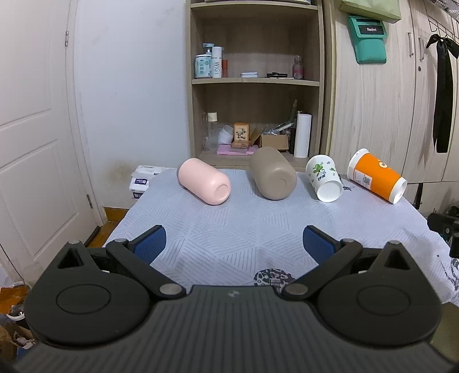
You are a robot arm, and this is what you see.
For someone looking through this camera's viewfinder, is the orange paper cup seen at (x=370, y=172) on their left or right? right
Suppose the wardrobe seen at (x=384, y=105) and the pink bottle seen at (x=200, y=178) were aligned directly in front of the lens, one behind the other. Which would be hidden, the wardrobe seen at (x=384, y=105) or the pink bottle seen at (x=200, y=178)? the wardrobe
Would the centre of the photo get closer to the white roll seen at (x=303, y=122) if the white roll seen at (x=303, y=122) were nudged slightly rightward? no
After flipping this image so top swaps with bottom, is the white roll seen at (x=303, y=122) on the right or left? right
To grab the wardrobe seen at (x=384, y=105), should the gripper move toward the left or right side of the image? right
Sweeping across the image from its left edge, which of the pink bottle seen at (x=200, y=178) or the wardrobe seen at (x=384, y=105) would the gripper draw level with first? the pink bottle
